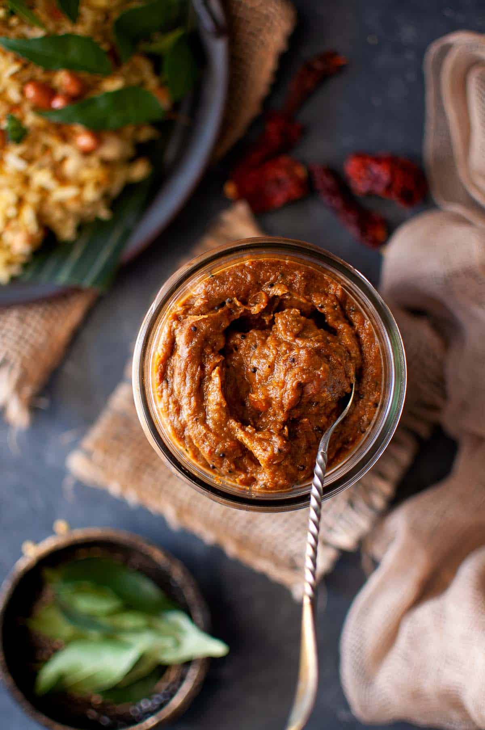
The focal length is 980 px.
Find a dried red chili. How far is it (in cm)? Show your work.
Position in the image: (348, 207)
Edges: (309, 166), (382, 243)
Apparent size = √((382 - 309)² + (243 - 166)²) = 106 px
Actual size ≈ 4.0 cm
Distance from the camera = focal length · actual size / apparent size = 980 · 4.0 / 106 = 37.0 cm
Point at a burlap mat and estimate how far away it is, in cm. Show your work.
Position in the image: (243, 529)
Edges: (76, 476), (427, 433)
Apparent size = √((427 - 76)² + (476 - 433)²) = 354 px
Actual size ≈ 13.2 cm
Distance from the camera = focal length · actual size / apparent size = 980 · 13.2 / 354 = 36.5 cm
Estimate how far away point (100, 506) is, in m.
0.384
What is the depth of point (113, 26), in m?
0.335
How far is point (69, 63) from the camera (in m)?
0.328
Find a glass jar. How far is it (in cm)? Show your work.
Position in the image: (356, 453)
Edges: (133, 368), (405, 379)
Apparent size = √((405 - 133)² + (379 - 368)²) = 272 px
Actual size ≈ 8.1 cm
Distance from the camera = focal length · actual size / apparent size = 980 · 8.1 / 272 = 29.2 cm
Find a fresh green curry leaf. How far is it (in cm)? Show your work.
Position in the image: (110, 109)
Edges: (39, 112), (160, 105)
Apparent size = √((160 - 39)² + (112 - 105)²) = 121 px
Actual size ≈ 4.2 cm
Distance from the camera = focal length · actual size / apparent size = 980 · 4.2 / 121 = 34.0 cm
